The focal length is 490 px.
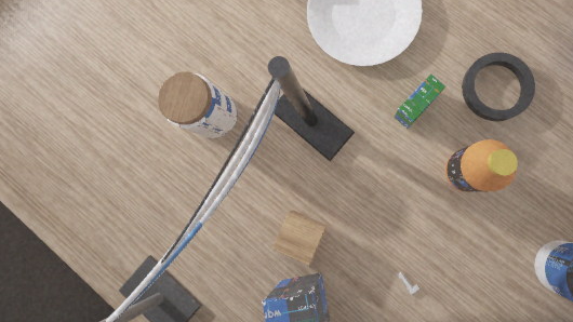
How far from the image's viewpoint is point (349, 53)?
2.499ft

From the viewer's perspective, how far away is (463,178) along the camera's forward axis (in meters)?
0.634

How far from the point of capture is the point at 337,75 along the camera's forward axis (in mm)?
776

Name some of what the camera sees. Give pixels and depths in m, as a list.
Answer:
- plate (363, 11): 0.773 m

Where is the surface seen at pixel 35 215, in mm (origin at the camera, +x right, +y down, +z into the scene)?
(-403, 85, 831)

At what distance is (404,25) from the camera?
0.754m

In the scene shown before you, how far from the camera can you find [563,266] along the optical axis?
0.618 m

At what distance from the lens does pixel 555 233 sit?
0.714 metres

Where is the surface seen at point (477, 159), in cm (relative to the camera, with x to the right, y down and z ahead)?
(23.4, -0.2, 58.7)

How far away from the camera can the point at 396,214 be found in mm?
749

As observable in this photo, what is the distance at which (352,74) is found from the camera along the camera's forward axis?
773 millimetres
